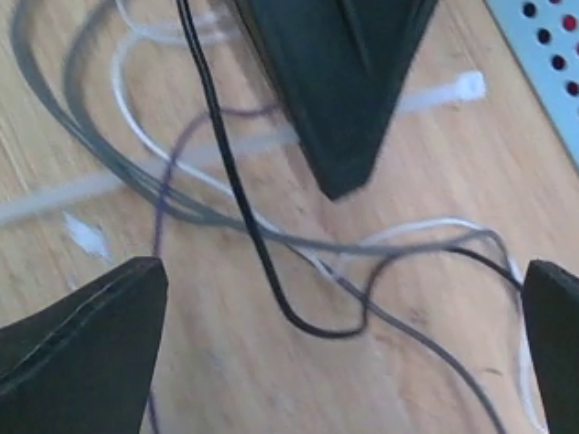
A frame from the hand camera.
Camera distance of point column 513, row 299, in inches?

12.3

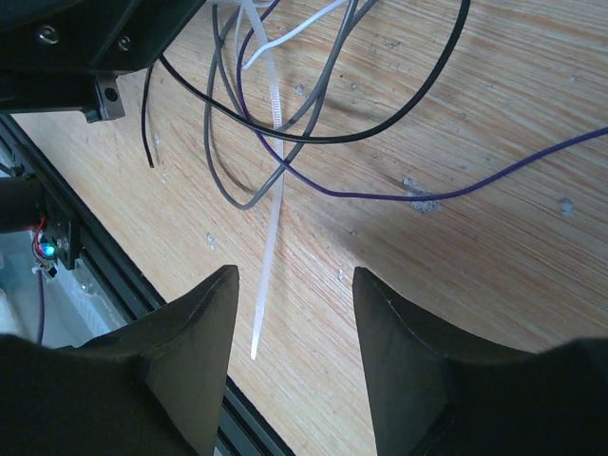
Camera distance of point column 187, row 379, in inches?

3.5

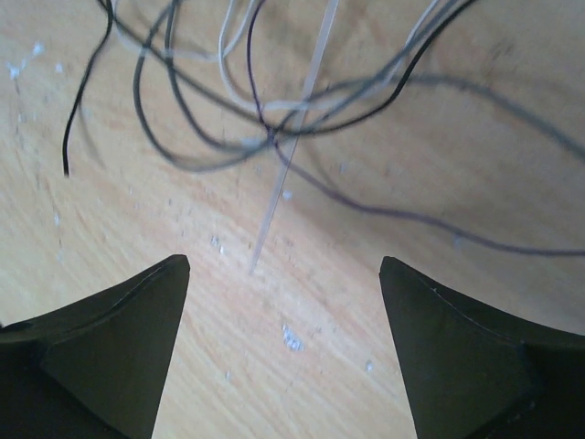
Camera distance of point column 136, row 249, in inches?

9.5

